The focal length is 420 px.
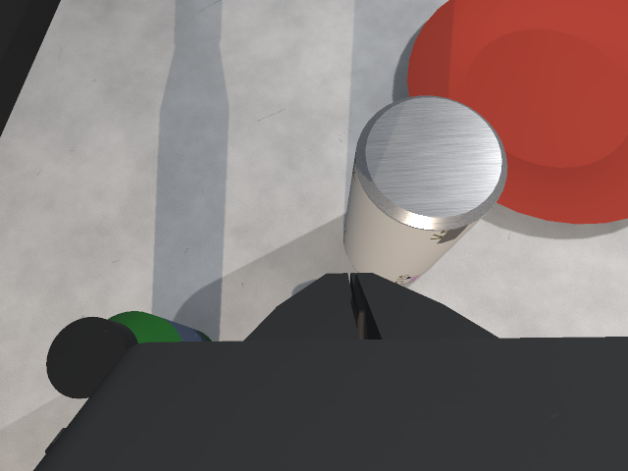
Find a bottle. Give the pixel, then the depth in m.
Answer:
(103, 346), 0.160 m

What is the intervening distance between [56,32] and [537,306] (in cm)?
43.9

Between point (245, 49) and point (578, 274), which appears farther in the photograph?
point (245, 49)

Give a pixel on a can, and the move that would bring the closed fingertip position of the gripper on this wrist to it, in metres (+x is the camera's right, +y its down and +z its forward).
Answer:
(419, 184), offset (0.033, -0.040, 0.036)

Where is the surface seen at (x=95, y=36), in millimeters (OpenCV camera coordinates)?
(-187, -170, 357)

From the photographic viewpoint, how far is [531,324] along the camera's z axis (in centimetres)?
27.5

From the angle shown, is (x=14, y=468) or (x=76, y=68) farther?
(x=76, y=68)

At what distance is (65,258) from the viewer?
0.296 m

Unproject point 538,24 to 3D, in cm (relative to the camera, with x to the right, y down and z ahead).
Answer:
(18.6, -17.5, 34.6)

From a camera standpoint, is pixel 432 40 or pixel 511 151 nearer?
pixel 511 151

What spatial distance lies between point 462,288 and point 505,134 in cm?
12.5

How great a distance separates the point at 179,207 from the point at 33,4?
1.688ft

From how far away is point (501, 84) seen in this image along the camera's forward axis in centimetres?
33.0

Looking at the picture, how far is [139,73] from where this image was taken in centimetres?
34.5

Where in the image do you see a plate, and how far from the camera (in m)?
(540, 96), 0.326 m

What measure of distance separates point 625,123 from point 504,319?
183 millimetres

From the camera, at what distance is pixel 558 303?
0.279m

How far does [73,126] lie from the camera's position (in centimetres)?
33.0

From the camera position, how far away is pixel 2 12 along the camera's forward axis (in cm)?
54.4

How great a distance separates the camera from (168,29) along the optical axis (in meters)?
0.358
